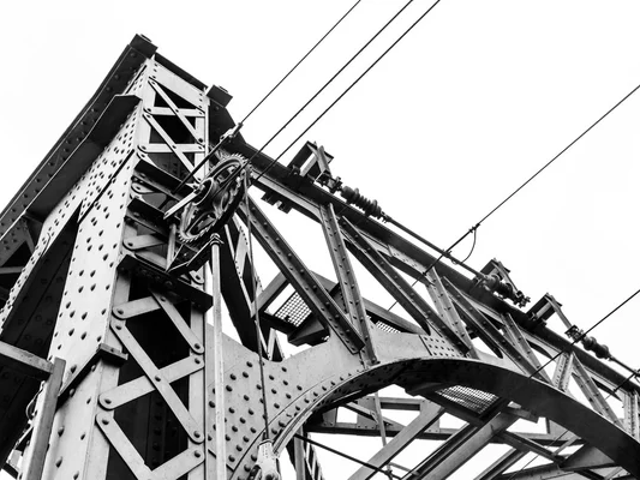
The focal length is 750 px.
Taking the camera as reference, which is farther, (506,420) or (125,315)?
(506,420)

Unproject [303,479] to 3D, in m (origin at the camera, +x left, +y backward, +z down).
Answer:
(0.17, -7.56, 2.43)

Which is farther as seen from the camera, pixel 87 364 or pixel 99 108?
pixel 99 108

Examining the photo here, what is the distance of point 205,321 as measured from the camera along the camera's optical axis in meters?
4.82

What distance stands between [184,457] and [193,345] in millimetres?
814

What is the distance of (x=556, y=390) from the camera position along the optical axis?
8.52 m

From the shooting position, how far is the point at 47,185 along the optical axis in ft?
22.0

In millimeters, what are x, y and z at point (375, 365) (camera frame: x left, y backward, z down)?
(-459, -6190, 1043)

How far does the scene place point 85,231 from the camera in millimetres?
5591

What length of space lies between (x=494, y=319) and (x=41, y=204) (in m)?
5.68

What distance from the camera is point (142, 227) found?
5.14m

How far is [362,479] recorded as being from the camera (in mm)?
8799

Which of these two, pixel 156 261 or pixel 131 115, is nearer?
pixel 156 261

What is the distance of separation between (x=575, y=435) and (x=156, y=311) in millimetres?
6590

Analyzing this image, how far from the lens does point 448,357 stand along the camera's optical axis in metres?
7.22

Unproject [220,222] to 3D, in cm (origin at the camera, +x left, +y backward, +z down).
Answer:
(64, -477, -11)

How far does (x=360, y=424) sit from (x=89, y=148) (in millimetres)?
4627

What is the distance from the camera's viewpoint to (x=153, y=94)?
258 inches

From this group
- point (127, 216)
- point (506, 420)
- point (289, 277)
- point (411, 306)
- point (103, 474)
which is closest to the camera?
point (103, 474)

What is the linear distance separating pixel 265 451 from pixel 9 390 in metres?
3.29

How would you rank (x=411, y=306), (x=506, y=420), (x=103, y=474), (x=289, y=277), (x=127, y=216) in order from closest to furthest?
(x=103, y=474) → (x=127, y=216) → (x=289, y=277) → (x=411, y=306) → (x=506, y=420)

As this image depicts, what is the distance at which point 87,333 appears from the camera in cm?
432

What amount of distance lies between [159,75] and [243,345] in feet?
9.27
